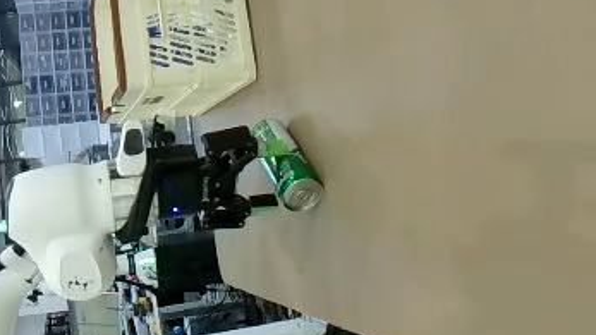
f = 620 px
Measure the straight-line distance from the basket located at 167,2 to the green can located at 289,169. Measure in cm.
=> About 32.6 cm
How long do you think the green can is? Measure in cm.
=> About 12.4 cm
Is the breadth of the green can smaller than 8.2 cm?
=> Yes
